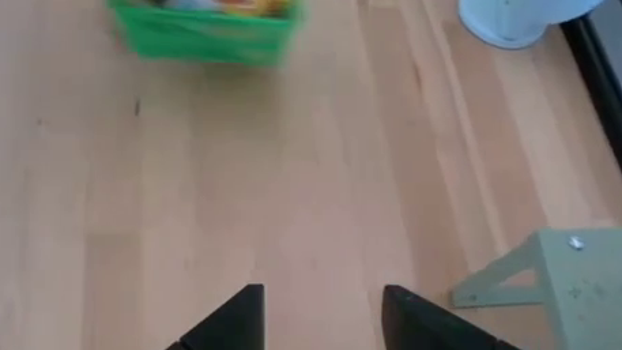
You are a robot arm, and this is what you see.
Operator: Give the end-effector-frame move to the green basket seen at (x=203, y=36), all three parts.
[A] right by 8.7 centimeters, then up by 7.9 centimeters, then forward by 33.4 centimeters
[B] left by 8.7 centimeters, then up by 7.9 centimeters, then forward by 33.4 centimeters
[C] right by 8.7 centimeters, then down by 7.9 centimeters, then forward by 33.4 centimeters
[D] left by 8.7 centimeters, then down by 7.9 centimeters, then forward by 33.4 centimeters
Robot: [B] left by 8.7 centimeters, then up by 7.9 centimeters, then forward by 33.4 centimeters
